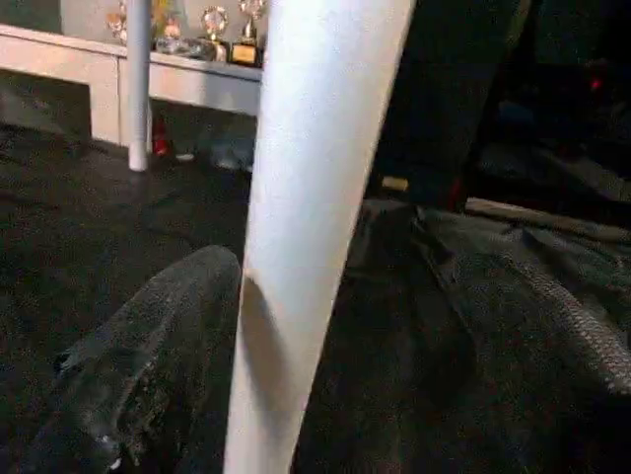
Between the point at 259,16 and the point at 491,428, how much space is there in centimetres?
101.1

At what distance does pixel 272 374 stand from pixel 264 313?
0.83 inches

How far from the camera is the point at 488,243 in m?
0.546

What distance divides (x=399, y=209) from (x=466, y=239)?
0.419 feet

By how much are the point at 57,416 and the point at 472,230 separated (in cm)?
60.7

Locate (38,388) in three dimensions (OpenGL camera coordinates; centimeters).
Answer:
(-15.0, -8.0, -21.0)

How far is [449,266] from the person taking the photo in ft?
1.492

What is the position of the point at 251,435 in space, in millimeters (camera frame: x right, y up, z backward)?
(-21, -65, -128)

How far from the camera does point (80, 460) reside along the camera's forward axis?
52 mm

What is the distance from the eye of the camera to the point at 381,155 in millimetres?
758

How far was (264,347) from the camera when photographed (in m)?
0.113

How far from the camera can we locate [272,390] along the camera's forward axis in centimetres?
11.8

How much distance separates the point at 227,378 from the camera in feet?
0.721

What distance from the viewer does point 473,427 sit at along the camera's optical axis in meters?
0.230
